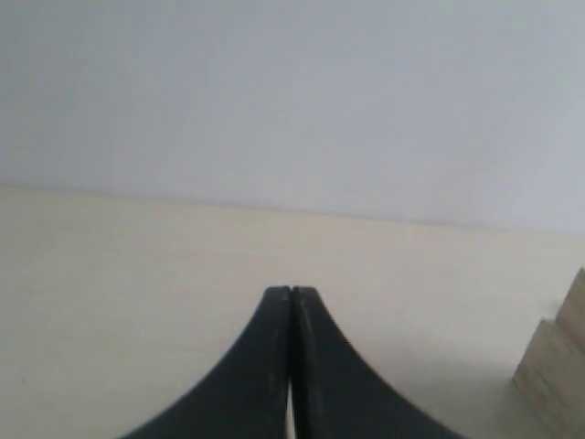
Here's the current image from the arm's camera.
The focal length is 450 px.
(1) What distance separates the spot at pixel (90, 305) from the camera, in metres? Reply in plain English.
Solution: Relative to the camera, the spot at pixel (90, 305) sits at a depth of 0.469m.
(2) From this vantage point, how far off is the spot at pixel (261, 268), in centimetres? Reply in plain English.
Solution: Looking through the camera, the spot at pixel (261, 268) is about 56.7cm away.
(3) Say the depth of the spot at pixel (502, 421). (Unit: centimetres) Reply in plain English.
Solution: The range from the camera to the spot at pixel (502, 421) is 41.5cm.
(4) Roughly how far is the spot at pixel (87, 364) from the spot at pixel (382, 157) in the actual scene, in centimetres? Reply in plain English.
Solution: The estimated distance from the spot at pixel (382, 157) to the spot at pixel (87, 364) is 47.2cm.
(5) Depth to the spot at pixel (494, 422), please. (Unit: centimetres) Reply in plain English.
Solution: In this image, the depth of the spot at pixel (494, 422) is roughly 41.2cm.
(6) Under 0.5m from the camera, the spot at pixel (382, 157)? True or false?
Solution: false
